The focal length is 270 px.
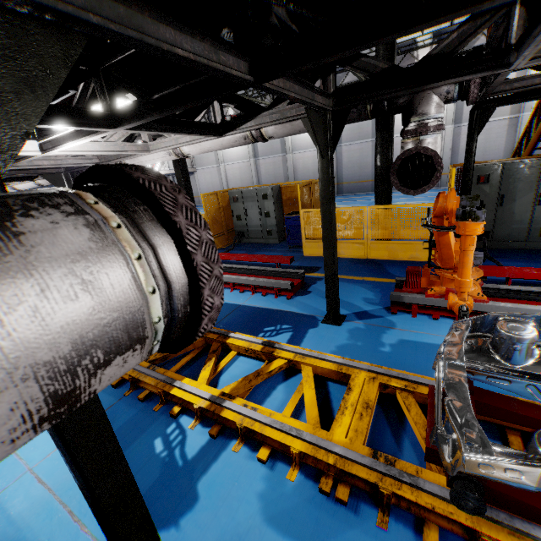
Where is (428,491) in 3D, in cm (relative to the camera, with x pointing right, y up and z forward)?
(122, -170, 208)

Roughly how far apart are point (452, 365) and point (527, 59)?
2.99 m

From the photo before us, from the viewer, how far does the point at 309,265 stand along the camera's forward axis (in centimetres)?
796

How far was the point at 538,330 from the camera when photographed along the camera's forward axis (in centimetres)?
252

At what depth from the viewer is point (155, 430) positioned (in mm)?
3213

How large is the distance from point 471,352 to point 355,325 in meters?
2.12

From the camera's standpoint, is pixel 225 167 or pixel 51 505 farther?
pixel 225 167

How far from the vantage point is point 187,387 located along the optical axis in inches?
136

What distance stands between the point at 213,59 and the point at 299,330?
3997 mm

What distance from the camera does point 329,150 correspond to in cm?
392

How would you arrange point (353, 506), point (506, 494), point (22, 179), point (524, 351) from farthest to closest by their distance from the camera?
point (22, 179)
point (524, 351)
point (353, 506)
point (506, 494)

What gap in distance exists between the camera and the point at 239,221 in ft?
37.1

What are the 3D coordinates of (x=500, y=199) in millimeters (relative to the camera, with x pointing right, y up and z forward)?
(5879, 1830, 6930)

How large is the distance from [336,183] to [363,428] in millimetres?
22976

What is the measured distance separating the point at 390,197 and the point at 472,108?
270 cm

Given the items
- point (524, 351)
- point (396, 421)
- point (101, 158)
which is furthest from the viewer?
point (101, 158)

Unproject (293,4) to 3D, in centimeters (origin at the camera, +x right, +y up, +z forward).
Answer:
(16, 187, 190)

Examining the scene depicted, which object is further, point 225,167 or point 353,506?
point 225,167

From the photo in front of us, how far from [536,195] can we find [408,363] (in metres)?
6.21

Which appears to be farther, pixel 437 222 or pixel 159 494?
pixel 437 222

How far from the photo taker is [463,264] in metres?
3.31

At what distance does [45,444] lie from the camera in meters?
3.23

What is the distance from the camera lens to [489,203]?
23.2 feet
